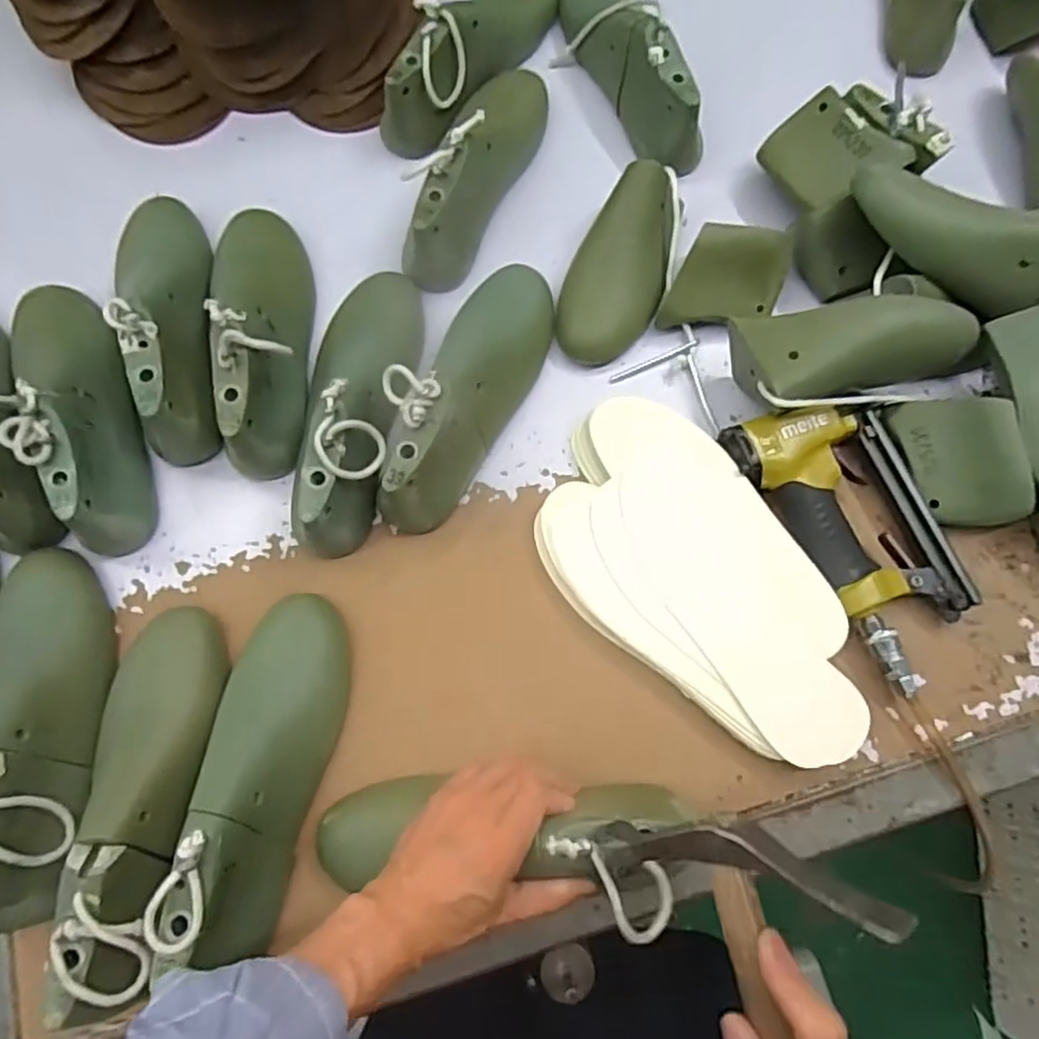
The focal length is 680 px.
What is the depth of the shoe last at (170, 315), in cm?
56.4
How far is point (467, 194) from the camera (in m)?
0.571
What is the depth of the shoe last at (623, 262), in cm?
59.2
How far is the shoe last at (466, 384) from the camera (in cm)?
54.3
